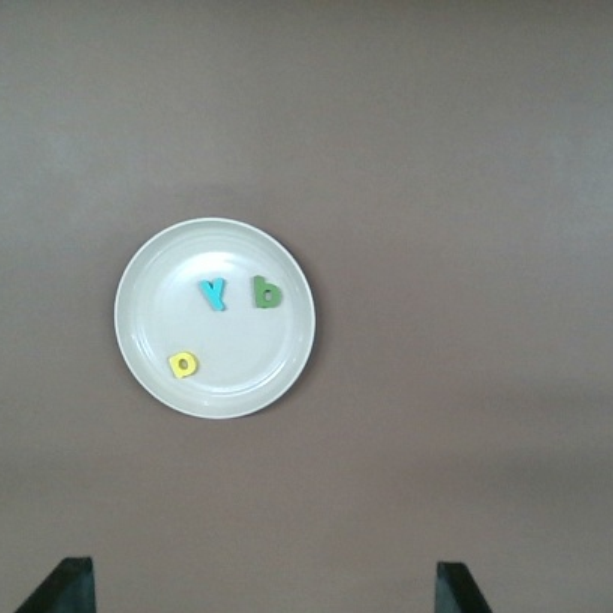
Prompt: What's the actual width across the beige plate? Use a full sentence.
Response: Measured across, the beige plate comes to 0.200 metres.

Prompt: Let me know the depth of the beige plate. Use a full sentence.
Response: The z-distance from the camera to the beige plate is 0.601 metres.

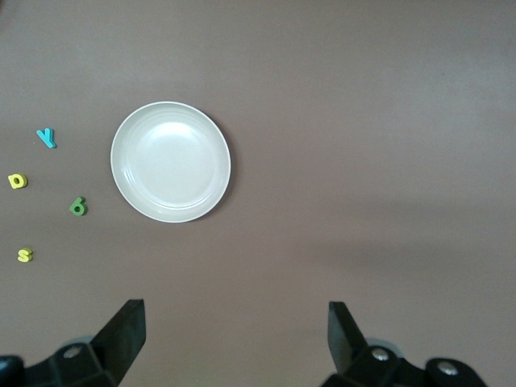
Prompt: Let me know the depth of the beige plate. Use a full sentence.
Response: The z-distance from the camera to the beige plate is 0.527 metres.

